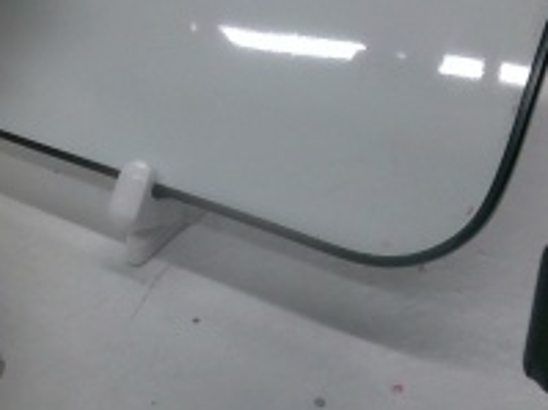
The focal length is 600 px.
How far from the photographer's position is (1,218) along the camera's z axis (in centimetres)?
22.7

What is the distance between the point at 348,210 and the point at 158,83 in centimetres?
7.7

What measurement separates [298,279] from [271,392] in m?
0.045

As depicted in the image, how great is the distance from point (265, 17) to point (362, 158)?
2.13 inches

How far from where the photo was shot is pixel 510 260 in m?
0.209

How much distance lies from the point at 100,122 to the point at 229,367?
9.6 centimetres

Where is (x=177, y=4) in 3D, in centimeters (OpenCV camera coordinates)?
(-3.2, -6.7, 19.9)

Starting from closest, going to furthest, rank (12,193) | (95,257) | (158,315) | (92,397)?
(92,397) < (158,315) < (95,257) < (12,193)

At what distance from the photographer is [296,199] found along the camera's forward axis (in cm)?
17.8

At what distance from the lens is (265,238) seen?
0.713 ft

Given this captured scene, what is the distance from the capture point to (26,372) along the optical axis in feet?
0.557

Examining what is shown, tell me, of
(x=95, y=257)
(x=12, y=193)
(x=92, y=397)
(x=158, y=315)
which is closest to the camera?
(x=92, y=397)

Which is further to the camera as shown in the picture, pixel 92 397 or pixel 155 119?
pixel 155 119

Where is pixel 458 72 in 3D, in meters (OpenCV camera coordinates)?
(0.048, -0.035, 0.165)

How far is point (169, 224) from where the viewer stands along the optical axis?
0.691 feet

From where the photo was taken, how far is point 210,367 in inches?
6.80

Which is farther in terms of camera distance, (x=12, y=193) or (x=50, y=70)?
(x=12, y=193)

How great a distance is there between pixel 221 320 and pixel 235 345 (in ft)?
0.036

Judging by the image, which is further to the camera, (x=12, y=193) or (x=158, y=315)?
(x=12, y=193)

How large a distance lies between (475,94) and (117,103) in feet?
0.374

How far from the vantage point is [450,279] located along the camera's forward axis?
0.661 feet

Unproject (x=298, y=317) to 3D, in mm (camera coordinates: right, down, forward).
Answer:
(7, 35, 188)

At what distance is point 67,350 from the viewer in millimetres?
177
